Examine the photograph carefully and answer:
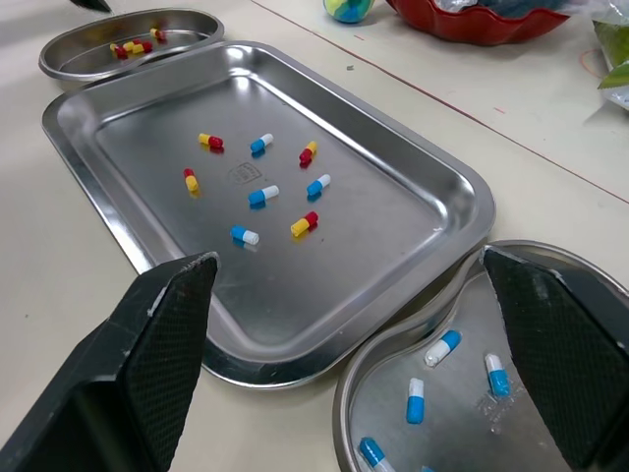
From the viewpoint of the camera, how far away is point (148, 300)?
0.070 meters

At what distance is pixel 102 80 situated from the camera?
0.324 metres

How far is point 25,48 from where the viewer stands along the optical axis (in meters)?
0.400

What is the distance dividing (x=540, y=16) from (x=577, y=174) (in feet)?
0.645

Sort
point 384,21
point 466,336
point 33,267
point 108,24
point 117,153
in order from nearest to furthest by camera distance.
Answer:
1. point 466,336
2. point 33,267
3. point 117,153
4. point 108,24
5. point 384,21

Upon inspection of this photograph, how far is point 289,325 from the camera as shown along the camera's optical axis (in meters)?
0.206

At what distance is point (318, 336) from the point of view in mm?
199

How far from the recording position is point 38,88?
351 mm

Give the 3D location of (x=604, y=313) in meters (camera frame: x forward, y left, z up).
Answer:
(0.064, -0.049, -0.013)

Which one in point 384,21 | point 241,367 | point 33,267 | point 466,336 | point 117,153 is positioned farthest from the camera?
point 384,21

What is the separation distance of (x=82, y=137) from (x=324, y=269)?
22.0 centimetres

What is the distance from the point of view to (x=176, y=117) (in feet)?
1.087

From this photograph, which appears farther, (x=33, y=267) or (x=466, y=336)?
(x=33, y=267)

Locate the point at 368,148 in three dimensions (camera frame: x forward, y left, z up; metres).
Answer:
(0.301, -0.041, 0.068)

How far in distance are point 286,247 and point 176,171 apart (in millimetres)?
111

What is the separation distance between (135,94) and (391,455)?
1.113 ft

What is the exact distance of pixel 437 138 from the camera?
0.315 meters

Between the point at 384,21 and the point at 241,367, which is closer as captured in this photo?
the point at 241,367

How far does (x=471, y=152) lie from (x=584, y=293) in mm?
258

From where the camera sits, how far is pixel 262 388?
0.535 feet

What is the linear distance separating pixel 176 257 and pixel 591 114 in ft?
1.229

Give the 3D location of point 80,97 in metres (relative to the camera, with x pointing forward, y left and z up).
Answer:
(0.311, 0.194, 0.114)

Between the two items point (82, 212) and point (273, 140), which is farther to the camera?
point (273, 140)
